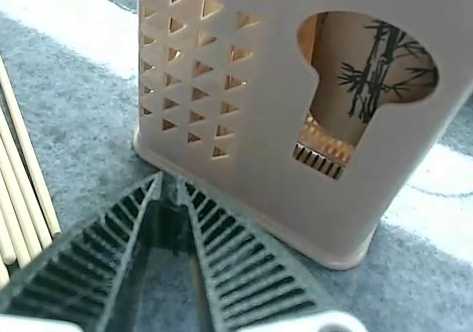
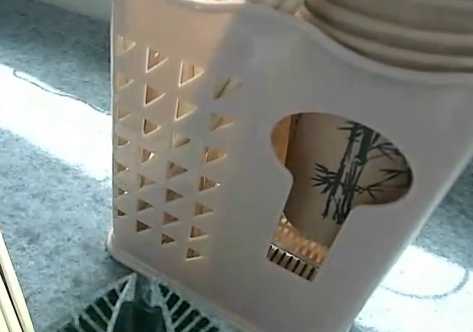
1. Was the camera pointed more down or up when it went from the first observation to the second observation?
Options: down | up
up
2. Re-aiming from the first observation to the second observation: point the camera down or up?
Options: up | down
up
